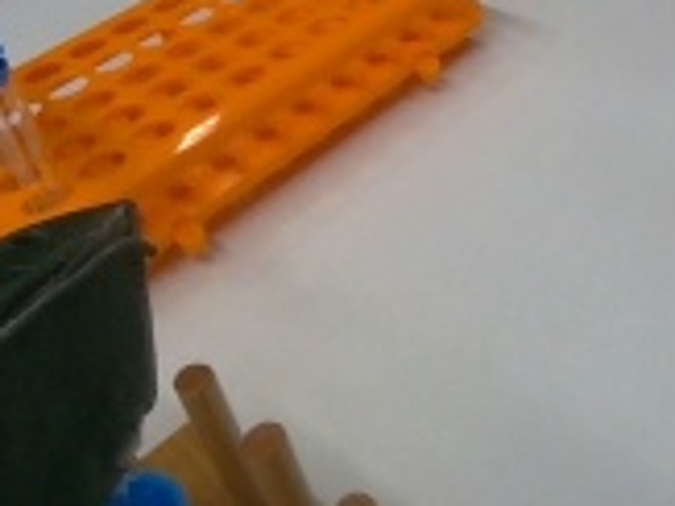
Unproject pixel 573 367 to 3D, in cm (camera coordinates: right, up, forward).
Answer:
(7.6, -3.7, 28.4)

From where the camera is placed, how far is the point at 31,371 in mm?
75

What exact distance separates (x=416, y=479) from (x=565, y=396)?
0.05 metres

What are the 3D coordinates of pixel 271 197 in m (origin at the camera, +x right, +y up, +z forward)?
(-0.026, 0.024, 0.390)

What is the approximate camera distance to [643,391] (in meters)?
0.27

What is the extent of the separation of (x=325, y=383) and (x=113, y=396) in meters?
0.22

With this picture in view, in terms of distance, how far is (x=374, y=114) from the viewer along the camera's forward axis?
41.7cm

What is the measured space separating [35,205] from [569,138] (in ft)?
0.68

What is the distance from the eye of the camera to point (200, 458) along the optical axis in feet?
0.92

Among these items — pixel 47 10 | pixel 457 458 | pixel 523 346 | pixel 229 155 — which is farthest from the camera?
pixel 47 10

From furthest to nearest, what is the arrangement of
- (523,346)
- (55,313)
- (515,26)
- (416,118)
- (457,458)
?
(515,26), (416,118), (523,346), (457,458), (55,313)

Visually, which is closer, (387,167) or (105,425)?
(105,425)

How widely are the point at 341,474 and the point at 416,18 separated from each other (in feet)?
0.70

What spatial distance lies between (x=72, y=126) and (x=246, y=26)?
0.09 m

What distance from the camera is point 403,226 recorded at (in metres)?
0.36

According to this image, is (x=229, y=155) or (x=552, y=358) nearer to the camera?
(x=552, y=358)

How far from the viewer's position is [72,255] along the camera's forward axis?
3.21 inches

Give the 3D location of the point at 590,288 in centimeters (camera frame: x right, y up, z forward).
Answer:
(8.8, -1.2, 30.6)

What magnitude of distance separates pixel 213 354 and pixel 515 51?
21.0 centimetres

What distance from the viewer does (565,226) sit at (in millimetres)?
332

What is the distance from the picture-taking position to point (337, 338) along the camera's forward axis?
0.32 metres

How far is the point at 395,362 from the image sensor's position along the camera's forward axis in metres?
0.30

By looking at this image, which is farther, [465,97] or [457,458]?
[465,97]
